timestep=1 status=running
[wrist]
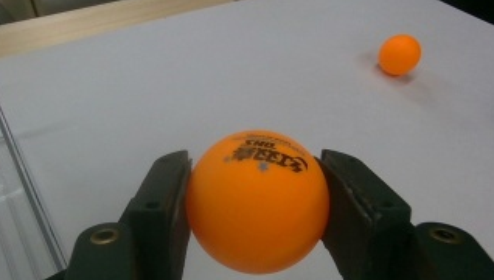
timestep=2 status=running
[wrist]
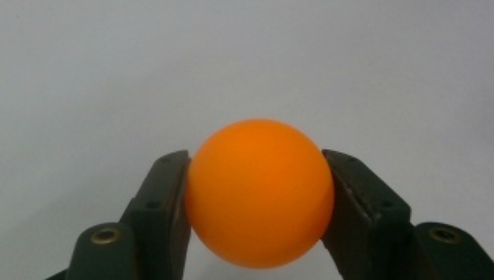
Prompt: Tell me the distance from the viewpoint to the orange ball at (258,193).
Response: The orange ball at (258,193) sits about 6.7 centimetres away.

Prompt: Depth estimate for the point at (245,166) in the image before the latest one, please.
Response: Approximately 7.5 centimetres.

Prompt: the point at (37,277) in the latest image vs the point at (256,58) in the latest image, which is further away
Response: It would be the point at (256,58) in the latest image.

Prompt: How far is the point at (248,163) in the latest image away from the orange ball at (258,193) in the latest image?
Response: I get 0.6 centimetres.

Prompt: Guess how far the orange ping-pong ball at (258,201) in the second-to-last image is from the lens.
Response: The depth is 7.3 centimetres.

